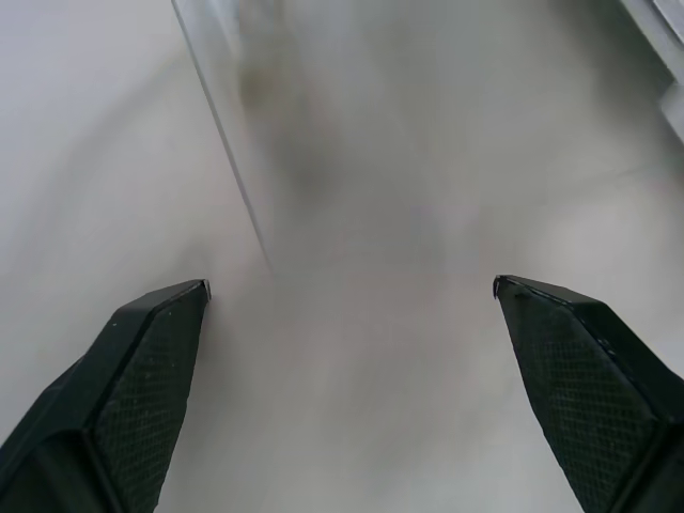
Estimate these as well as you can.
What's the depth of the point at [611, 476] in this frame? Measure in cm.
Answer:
6.2
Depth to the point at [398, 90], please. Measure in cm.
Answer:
12.8
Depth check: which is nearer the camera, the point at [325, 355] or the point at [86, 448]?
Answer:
point at [86, 448]
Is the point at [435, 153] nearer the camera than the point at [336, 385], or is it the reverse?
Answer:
point at [336, 385]
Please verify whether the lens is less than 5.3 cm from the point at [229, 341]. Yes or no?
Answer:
No.
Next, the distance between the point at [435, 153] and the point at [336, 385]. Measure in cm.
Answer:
7.1
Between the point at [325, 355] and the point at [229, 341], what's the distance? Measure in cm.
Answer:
2.3
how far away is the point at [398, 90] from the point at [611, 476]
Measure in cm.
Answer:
10.8
